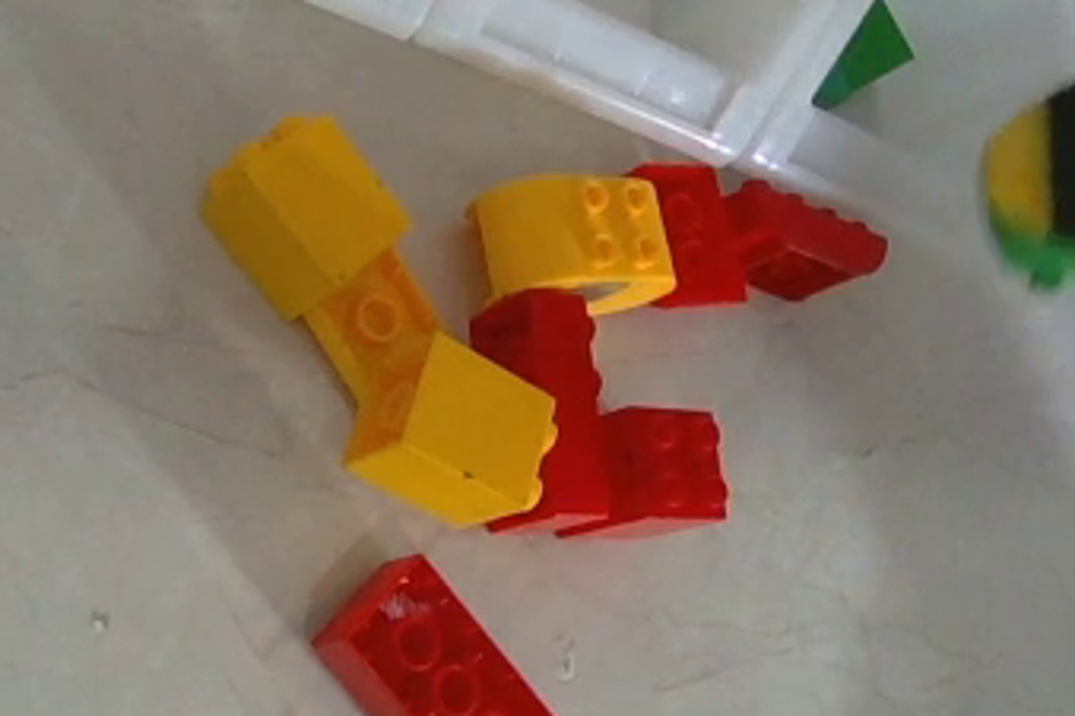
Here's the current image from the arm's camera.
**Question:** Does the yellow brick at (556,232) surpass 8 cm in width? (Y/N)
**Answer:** N

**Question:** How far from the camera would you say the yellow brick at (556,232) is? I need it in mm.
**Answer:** approx. 349 mm

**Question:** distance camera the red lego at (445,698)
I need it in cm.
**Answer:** approx. 30.8 cm

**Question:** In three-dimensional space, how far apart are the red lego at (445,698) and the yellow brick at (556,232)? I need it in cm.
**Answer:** approx. 13.0 cm

